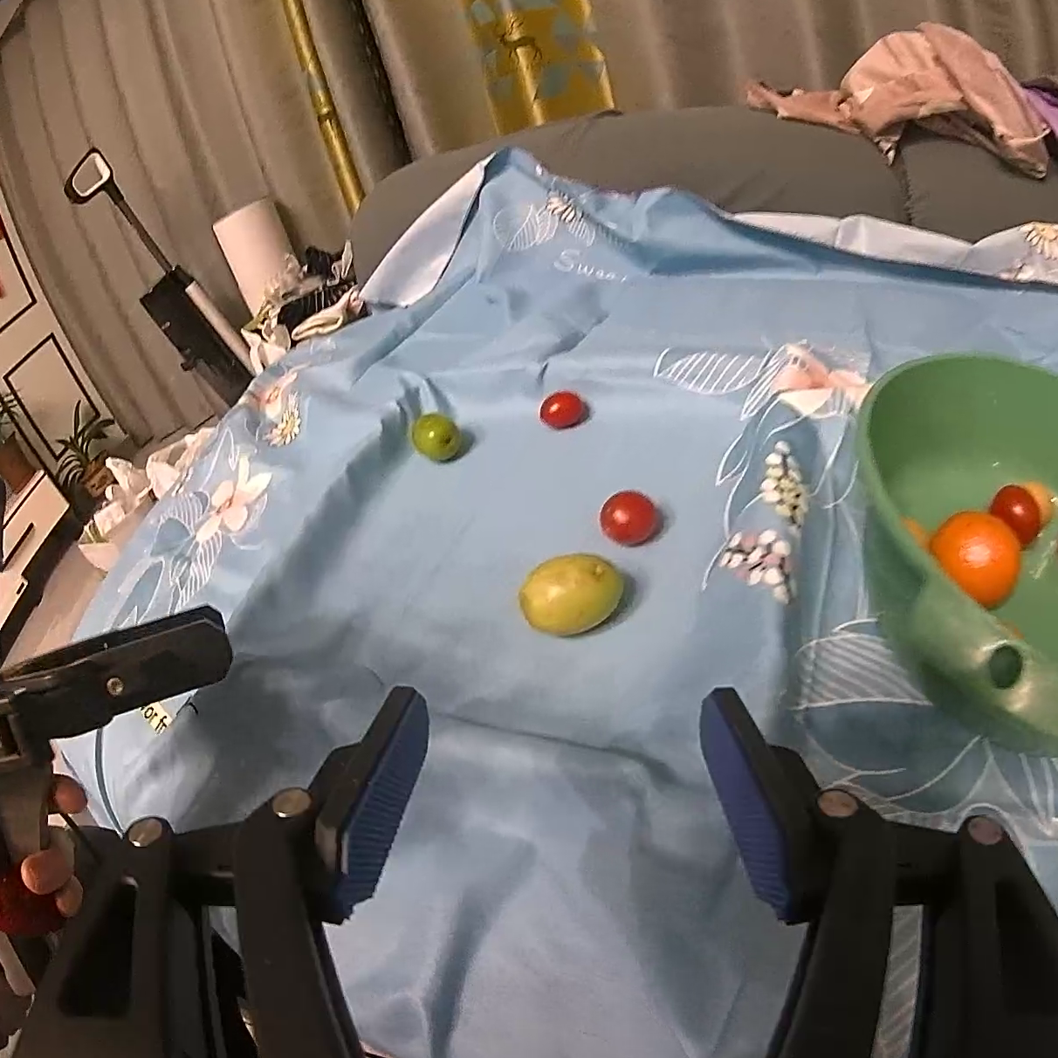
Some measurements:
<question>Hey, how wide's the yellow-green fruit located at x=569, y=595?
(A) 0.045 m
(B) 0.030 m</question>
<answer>A</answer>
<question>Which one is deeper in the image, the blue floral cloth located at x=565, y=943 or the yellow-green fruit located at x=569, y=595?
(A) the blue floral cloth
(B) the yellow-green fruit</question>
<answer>B</answer>
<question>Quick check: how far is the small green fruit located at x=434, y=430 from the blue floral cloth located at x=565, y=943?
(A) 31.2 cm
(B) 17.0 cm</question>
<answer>A</answer>
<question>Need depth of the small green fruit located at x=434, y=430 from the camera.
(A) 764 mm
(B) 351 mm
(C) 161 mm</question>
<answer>B</answer>
